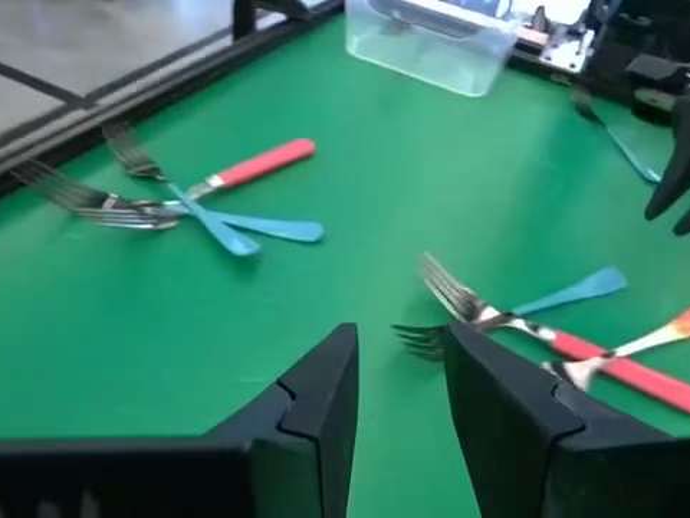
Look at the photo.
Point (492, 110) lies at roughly 20.2 in from the camera.
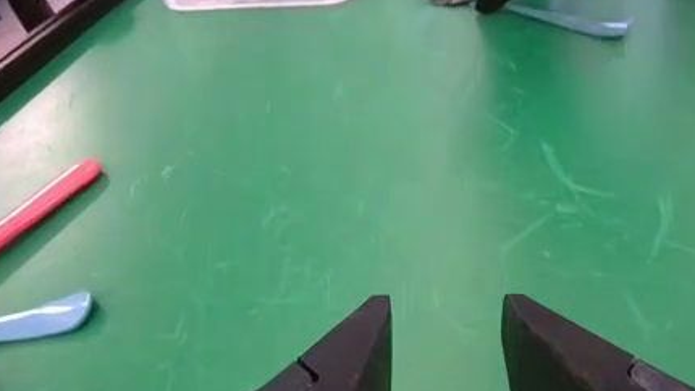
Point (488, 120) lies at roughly 11.3 in from the camera.
